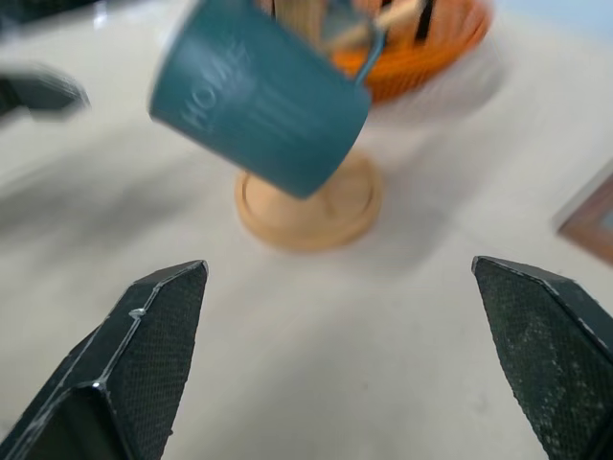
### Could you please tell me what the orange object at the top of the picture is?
A basket holding some items.

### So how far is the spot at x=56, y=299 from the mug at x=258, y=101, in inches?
Approx. 8.0 in

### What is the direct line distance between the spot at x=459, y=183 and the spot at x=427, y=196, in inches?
Approx. 1.2 in

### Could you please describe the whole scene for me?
A teal mug with lettering on its side is tilted above a round, light wooden piece on a pale surface. Behind it is an orange basket holding some items, and part of a brown-edged object shows at the right. Two dark gripper fingers reach in from the lower corners, and a blurry dark object is at the left edge.

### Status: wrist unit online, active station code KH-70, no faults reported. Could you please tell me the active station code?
KH-70

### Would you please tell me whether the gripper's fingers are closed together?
No, they are apart.

